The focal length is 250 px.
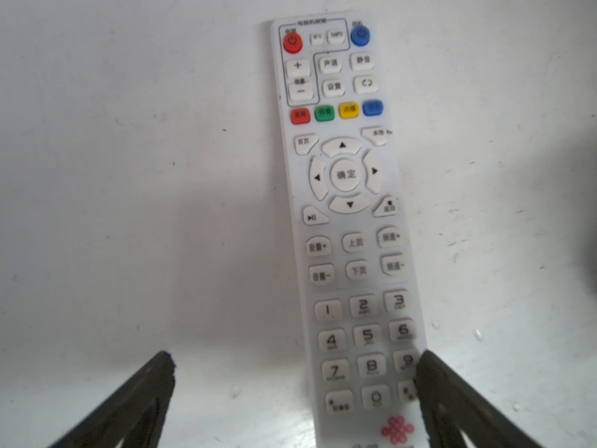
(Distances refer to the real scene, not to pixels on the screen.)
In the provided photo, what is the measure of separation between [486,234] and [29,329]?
223 millimetres

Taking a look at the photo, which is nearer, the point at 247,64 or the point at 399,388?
the point at 399,388

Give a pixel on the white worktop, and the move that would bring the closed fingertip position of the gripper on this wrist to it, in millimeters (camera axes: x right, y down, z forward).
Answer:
(90, 155), offset (-100, -81, 27)

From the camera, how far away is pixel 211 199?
123 mm

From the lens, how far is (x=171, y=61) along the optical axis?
4.93 inches

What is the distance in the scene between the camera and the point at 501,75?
5.07 inches

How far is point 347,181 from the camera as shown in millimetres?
108

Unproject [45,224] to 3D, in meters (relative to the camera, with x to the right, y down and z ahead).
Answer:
(-0.124, 0.000, 0.119)

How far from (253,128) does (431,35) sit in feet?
0.335

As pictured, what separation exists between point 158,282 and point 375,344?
0.333 ft

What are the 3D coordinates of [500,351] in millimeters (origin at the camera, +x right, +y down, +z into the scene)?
(95, 56, 123)

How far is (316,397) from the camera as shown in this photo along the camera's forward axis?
0.328 ft

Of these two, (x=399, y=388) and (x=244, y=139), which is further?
(x=244, y=139)

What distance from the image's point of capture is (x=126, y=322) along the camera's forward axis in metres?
0.119

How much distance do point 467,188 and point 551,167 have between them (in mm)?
43

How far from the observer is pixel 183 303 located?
12.0 centimetres

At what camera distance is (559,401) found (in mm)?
123
